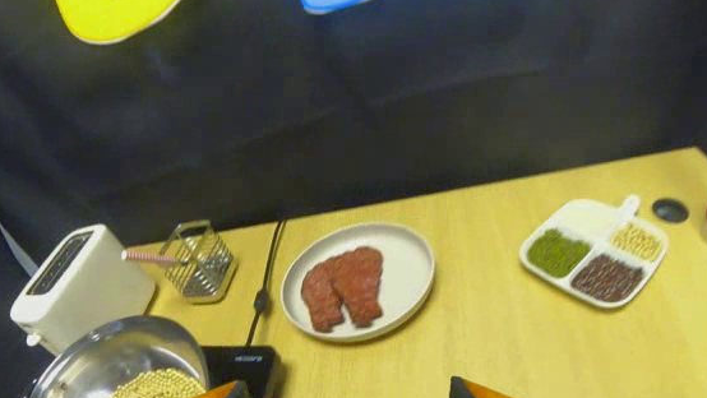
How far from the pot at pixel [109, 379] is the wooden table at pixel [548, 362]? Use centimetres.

47.4 cm

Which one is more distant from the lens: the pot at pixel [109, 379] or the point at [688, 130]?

the point at [688, 130]

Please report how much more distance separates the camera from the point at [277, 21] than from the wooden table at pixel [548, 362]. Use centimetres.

18.1 cm

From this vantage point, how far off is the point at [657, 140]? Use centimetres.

55.9 cm

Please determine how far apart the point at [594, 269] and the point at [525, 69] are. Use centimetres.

33.5 cm

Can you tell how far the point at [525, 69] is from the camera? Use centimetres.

53.9 cm

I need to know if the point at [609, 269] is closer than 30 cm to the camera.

no

